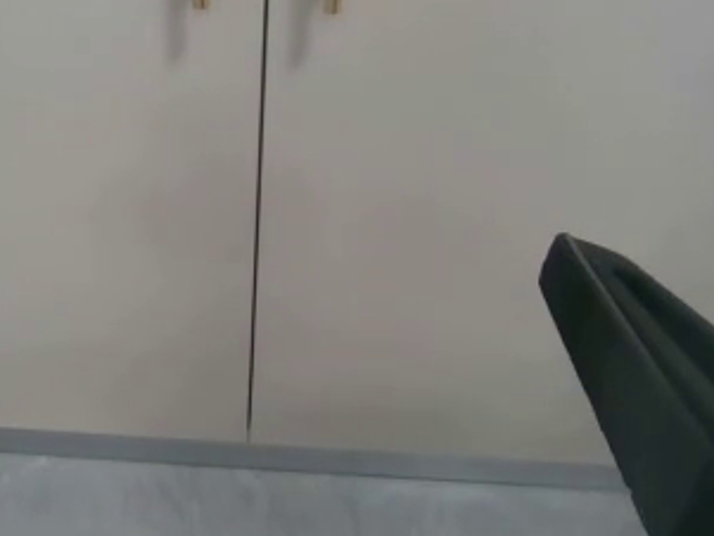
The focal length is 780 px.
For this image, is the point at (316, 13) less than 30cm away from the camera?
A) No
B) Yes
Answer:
A
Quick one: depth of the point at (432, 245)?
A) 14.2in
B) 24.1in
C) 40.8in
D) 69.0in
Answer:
B
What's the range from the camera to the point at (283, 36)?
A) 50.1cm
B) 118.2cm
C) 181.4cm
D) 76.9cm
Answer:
A
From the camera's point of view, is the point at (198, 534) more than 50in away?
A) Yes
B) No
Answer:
B
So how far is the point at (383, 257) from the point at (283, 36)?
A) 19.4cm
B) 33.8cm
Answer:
A
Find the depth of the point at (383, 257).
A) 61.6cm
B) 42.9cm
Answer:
A
